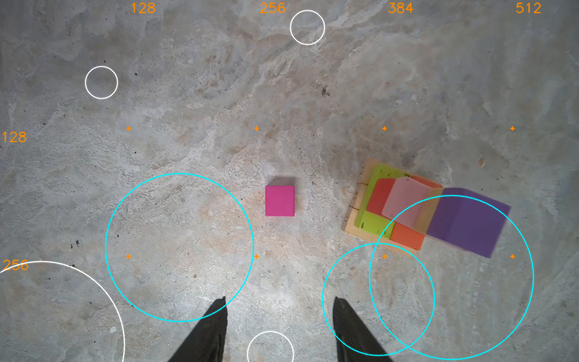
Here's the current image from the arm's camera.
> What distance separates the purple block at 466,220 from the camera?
113 millimeters
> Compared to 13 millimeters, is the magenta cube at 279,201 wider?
Yes
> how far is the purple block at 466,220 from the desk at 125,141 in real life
308 millimeters
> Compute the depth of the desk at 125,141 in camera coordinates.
228 millimeters
